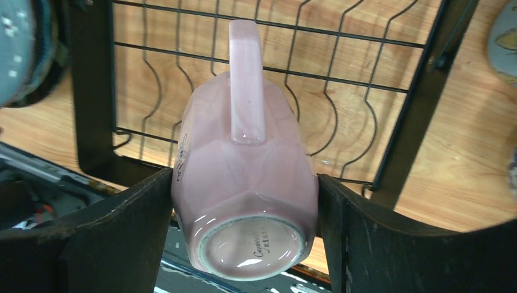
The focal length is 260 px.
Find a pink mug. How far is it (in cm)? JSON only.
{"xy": [244, 188], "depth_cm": 10.3}
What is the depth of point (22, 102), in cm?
29.9
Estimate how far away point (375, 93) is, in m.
0.242
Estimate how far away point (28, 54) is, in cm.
24.7
